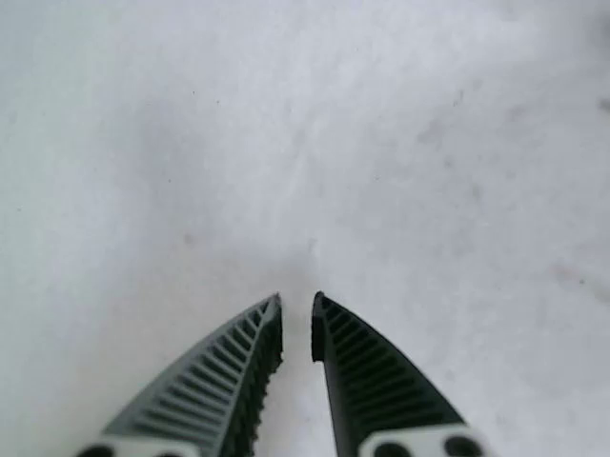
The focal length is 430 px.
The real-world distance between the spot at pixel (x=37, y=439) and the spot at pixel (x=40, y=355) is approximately 3.3 centimeters.
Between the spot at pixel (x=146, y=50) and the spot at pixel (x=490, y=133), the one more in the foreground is the spot at pixel (x=490, y=133).
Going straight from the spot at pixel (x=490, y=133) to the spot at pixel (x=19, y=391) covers 21.3 centimeters.
